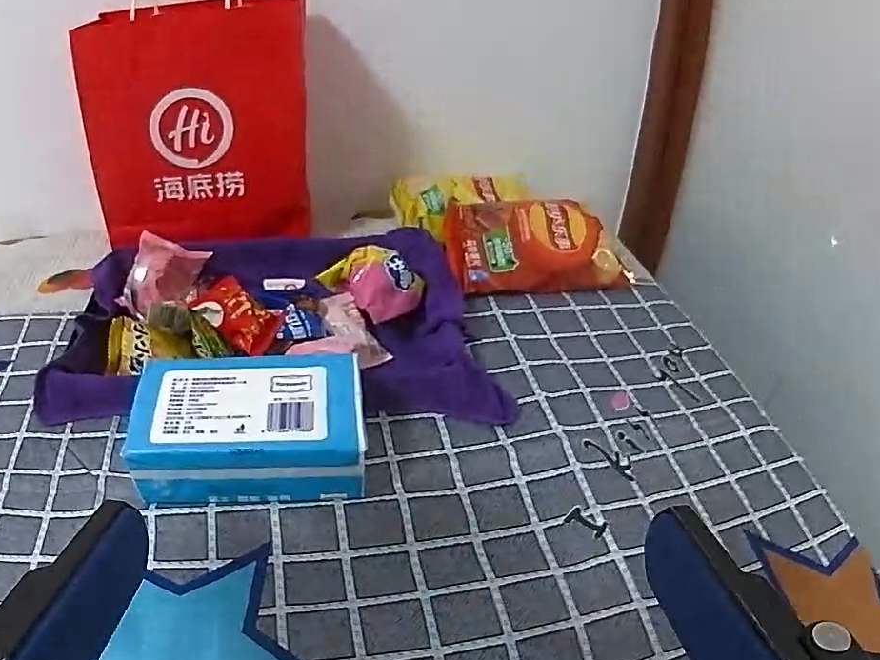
Suppose the red paper bag at (192, 96) moved straight down the image without any sideways drift. Would it end up in the right half of the frame?

no

Which way does the red paper bag at (192, 96) travel if it's shoved outward, away from the photo's middle, left or right?

left

